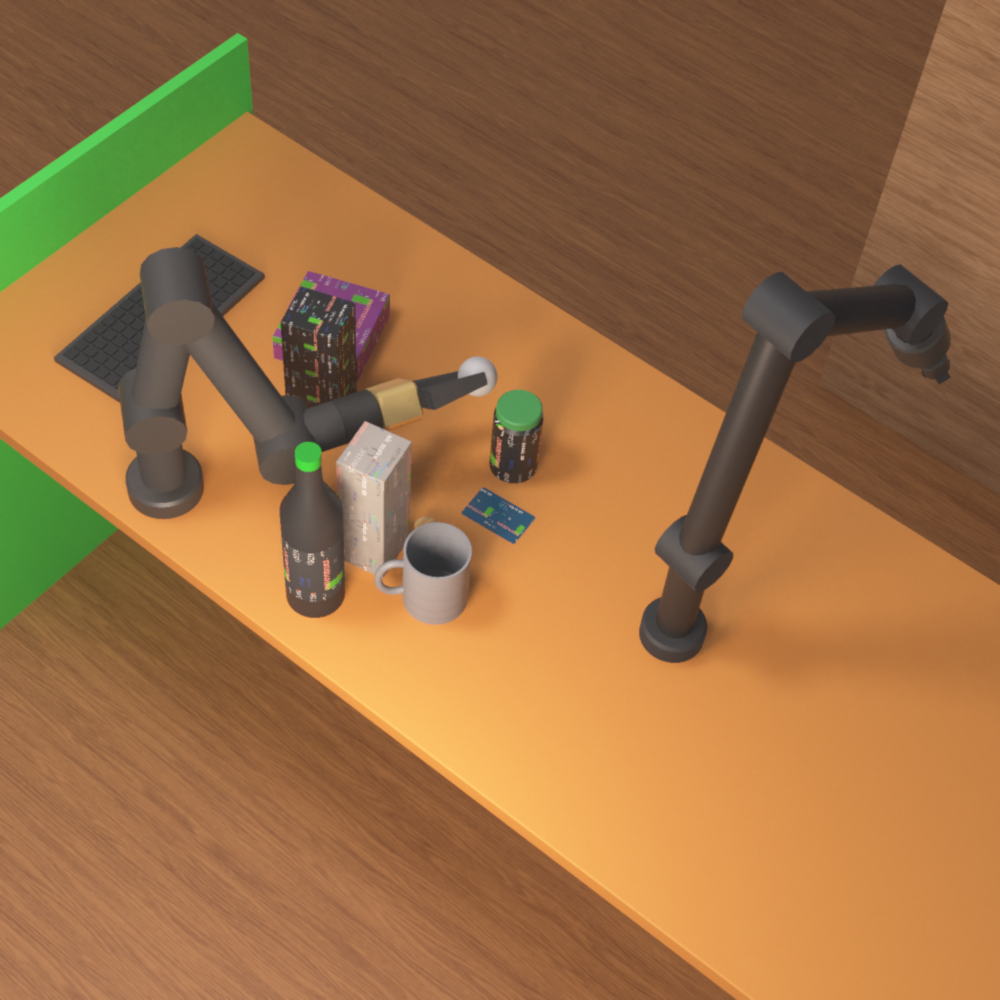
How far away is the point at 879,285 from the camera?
1.900 metres

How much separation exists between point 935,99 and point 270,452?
133.5 cm

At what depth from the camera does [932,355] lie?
203.2 centimetres

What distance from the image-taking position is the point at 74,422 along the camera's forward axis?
2330 mm

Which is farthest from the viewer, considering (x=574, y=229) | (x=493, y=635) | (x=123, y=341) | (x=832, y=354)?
(x=574, y=229)

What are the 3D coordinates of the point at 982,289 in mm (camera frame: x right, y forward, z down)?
(836, 2959, -365)

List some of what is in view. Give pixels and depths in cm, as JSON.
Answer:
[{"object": "box", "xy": [319, 347], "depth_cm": 219.9}, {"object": "card", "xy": [498, 515], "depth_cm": 228.2}]

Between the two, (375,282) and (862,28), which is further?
(862,28)

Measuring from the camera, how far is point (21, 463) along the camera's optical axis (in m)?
2.738

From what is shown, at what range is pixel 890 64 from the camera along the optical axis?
397.3 cm

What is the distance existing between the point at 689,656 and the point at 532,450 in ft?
1.127

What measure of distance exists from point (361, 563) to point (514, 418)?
0.273 meters

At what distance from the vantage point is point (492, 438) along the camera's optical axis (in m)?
2.268

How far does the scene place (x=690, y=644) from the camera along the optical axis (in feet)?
7.032

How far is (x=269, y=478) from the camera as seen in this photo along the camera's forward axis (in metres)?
2.121

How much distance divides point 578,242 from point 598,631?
1.566m

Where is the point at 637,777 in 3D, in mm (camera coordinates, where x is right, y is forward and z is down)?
(167, 2071, 336)
